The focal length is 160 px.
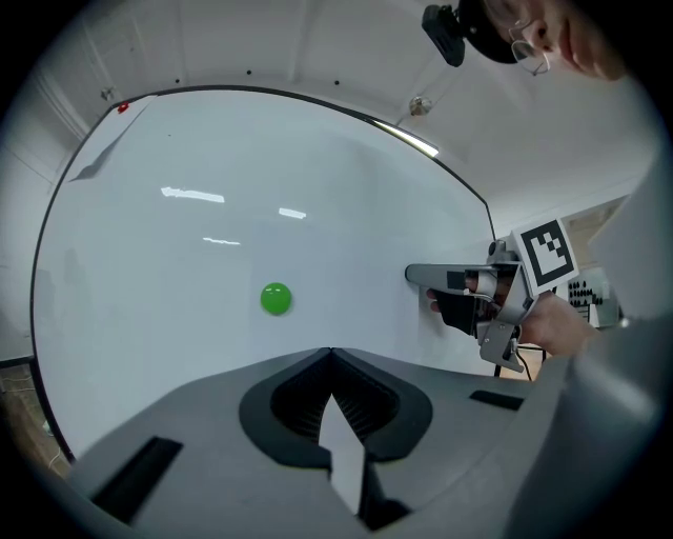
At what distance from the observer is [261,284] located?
148 millimetres

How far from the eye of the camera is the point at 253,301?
0.143m

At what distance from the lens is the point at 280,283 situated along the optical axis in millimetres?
153

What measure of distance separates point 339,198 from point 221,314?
0.613 feet

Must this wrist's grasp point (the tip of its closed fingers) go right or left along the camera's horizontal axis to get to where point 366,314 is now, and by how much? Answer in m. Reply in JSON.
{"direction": "right", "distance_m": 0.029}

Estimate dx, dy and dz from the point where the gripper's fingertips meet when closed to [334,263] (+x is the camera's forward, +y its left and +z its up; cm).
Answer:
(6.9, 0.9, 6.0)

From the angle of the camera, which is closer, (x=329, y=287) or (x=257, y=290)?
(x=257, y=290)

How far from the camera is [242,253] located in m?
0.145

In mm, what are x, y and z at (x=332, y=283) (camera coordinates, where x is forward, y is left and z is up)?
(175, 4, -16)

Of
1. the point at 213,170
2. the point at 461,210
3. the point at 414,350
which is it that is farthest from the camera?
the point at 461,210

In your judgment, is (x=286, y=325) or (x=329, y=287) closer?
(x=286, y=325)

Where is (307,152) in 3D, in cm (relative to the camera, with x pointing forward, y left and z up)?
(18.7, 3.9, 16.1)

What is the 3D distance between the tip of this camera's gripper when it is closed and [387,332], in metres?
0.105

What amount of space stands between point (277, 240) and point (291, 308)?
0.238 ft

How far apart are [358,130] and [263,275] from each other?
292 millimetres

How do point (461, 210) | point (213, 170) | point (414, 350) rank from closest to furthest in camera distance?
point (213, 170)
point (414, 350)
point (461, 210)

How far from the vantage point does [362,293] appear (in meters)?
0.187

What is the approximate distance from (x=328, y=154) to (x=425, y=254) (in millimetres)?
214

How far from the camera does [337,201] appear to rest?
19.1 cm

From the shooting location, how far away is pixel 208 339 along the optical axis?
121mm

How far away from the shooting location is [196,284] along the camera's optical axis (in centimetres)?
12.4

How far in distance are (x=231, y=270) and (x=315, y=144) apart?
202mm

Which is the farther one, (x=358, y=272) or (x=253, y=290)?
(x=358, y=272)

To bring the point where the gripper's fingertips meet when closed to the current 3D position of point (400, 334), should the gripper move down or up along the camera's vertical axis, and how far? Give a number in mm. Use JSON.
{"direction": "down", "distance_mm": 35}

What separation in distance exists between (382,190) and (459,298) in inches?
7.42

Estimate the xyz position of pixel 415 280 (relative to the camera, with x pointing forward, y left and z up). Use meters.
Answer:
(0.198, -0.106, -0.015)

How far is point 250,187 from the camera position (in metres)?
0.155
